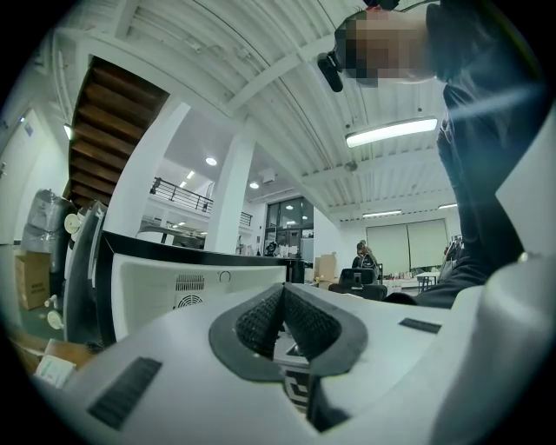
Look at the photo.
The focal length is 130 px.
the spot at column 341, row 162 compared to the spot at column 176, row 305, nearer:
the spot at column 176, row 305
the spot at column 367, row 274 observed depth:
3.1 feet
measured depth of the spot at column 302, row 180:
8.6 feet
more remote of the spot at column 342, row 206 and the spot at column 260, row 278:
the spot at column 342, row 206
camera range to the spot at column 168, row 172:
13.8 feet
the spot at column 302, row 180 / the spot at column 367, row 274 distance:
7.0 feet
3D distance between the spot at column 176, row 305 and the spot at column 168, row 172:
20.0 feet
